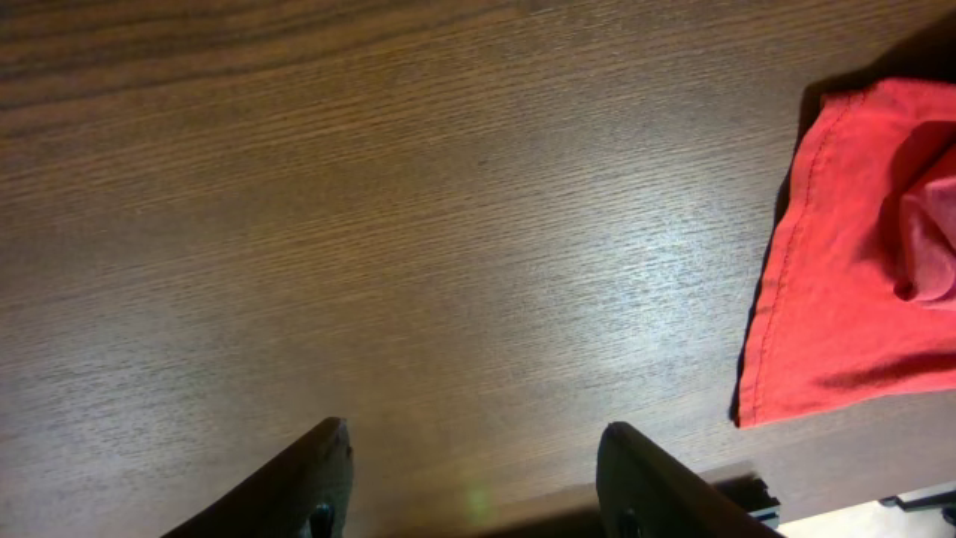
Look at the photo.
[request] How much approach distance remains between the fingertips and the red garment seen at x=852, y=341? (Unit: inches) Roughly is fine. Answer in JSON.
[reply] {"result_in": 7}
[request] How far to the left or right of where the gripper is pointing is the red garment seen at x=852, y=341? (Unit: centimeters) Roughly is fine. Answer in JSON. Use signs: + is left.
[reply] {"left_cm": -22}
